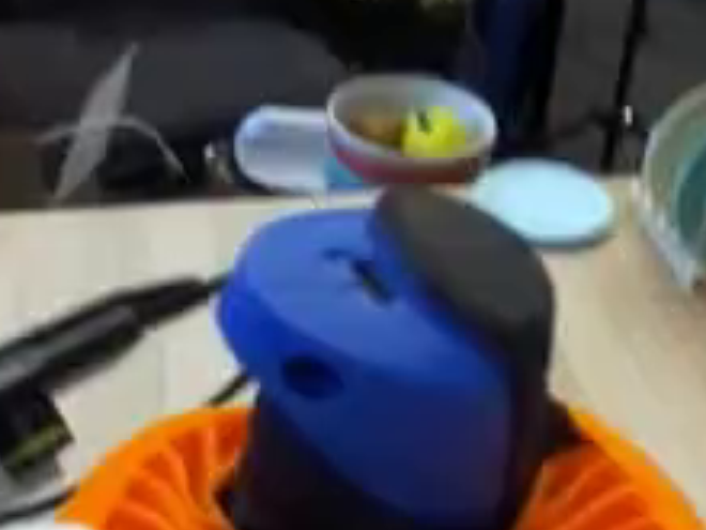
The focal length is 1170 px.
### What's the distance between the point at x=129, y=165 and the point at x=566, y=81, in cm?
227.1 centimetres.

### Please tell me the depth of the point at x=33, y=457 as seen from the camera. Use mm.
290 millimetres.

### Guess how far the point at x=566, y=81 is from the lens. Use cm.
327.9 centimetres.

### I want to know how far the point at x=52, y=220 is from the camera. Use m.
0.911 metres.

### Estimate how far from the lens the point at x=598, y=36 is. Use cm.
352.5 centimetres.

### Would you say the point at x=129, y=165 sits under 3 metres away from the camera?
Yes.

